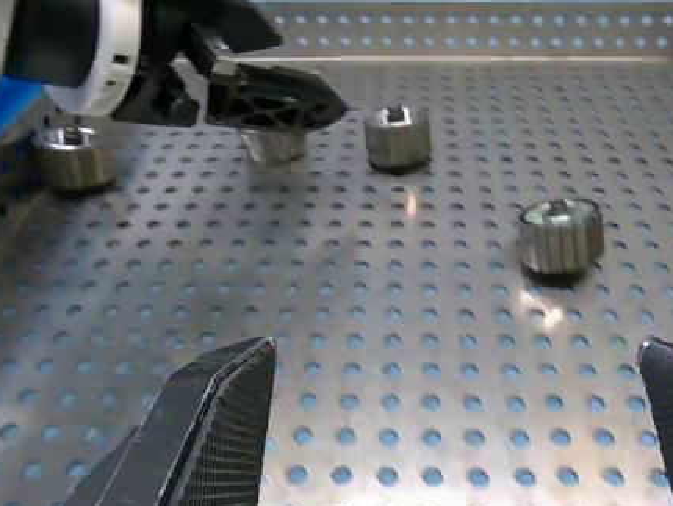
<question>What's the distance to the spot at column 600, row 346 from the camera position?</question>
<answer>8.9 in</answer>
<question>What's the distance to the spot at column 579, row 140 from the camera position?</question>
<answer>13.7 in</answer>
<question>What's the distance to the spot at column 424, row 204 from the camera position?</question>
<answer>12.2 in</answer>
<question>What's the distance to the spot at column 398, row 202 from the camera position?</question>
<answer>12.2 in</answer>
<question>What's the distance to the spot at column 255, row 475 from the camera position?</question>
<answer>3.6 in</answer>
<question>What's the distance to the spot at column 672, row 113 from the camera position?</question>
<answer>14.4 in</answer>
